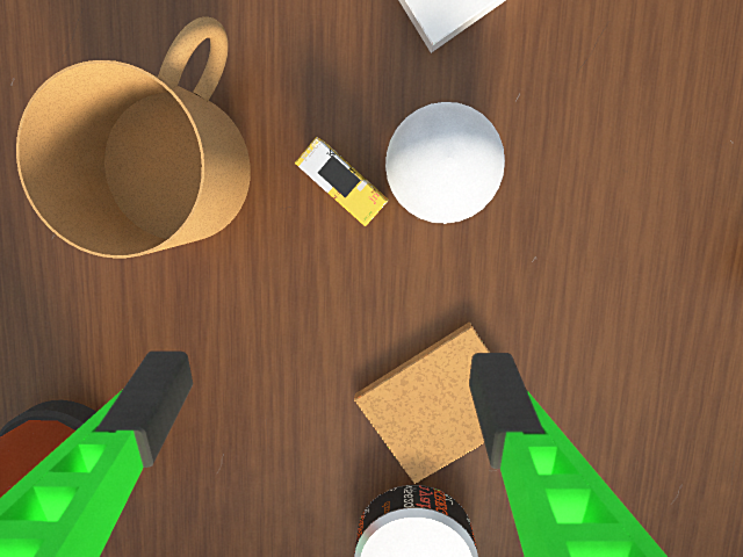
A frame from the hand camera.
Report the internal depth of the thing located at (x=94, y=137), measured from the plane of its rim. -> ~3 inches.
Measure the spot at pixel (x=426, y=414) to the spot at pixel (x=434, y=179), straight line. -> ~7 inches.
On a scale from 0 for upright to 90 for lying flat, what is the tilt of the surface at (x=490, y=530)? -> ~90°.
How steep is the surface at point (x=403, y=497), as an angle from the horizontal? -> ~90°.
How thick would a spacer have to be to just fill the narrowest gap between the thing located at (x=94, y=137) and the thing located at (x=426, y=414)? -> ~6 inches.
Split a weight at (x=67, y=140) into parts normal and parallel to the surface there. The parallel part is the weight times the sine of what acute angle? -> ~90°.
